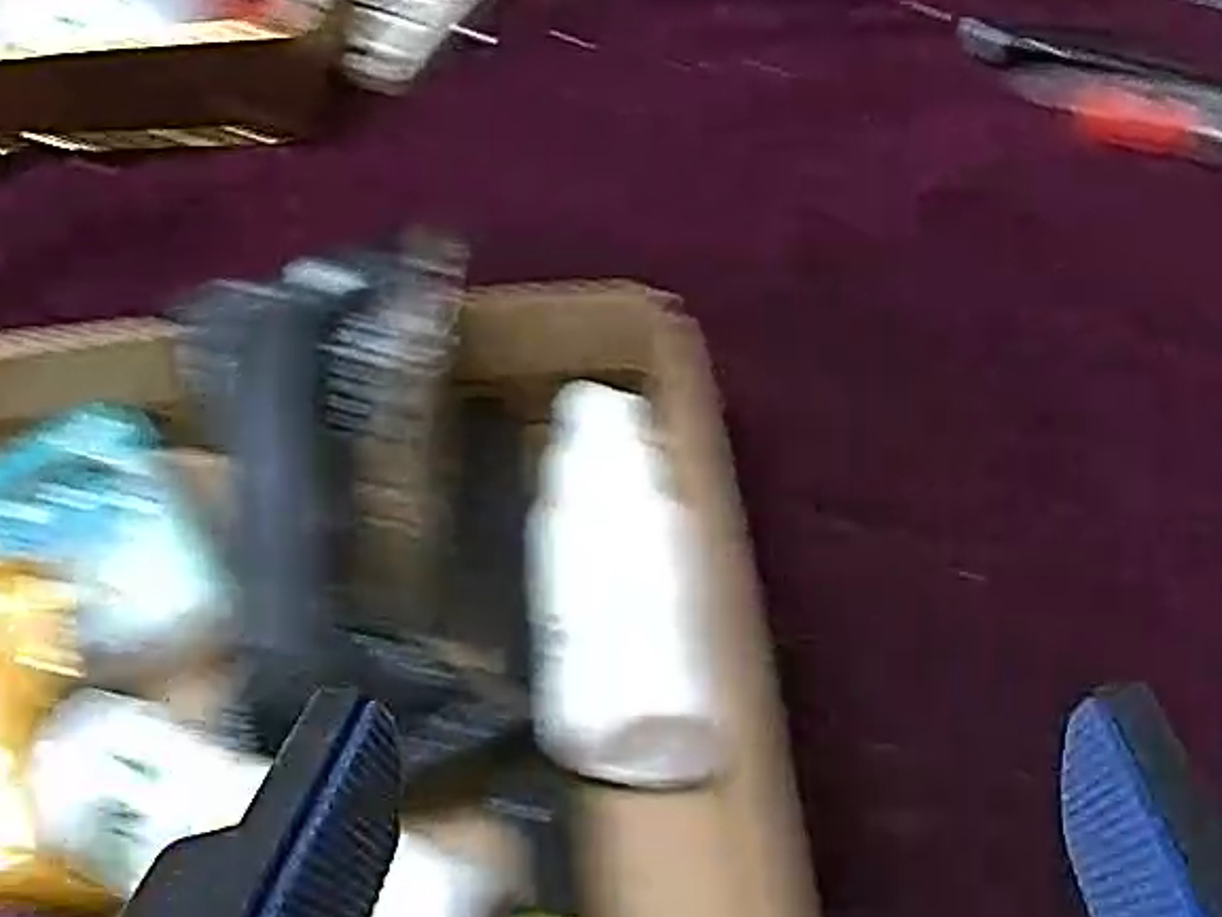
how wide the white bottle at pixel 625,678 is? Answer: 3.3 cm
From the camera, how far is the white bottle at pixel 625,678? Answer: 23.5 cm
